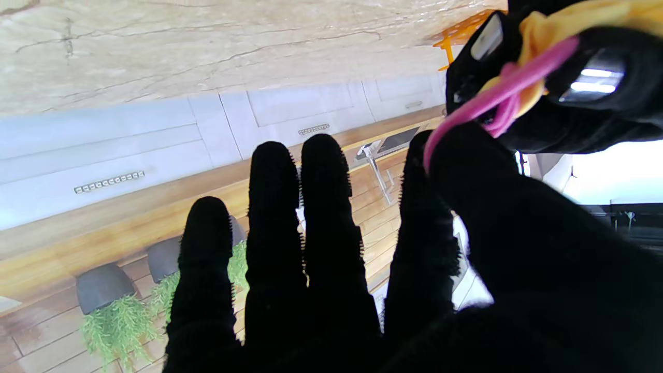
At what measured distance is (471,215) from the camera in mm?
67

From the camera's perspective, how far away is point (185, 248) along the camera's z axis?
121 mm

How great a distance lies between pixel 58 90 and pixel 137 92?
76 mm

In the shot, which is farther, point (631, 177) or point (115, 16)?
point (631, 177)

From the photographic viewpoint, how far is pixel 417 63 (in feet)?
2.036

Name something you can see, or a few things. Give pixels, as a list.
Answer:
- pink rubber band (487, 98)

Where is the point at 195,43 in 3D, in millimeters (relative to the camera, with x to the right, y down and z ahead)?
(-122, -128, 254)

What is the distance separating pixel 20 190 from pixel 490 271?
1.528 ft

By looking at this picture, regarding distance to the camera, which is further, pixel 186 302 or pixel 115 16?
pixel 115 16

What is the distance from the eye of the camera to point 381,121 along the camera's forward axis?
2.331 feet

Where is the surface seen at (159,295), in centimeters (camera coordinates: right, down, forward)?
(-24.2, 15.4, 39.6)

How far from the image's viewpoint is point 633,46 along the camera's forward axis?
7.6 cm

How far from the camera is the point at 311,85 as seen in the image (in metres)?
0.554

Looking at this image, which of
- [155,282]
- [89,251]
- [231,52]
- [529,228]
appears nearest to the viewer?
[529,228]

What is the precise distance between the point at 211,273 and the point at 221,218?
0.024 m

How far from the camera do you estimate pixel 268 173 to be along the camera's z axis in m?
0.114

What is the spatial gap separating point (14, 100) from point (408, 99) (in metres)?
0.760

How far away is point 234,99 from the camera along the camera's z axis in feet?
1.580
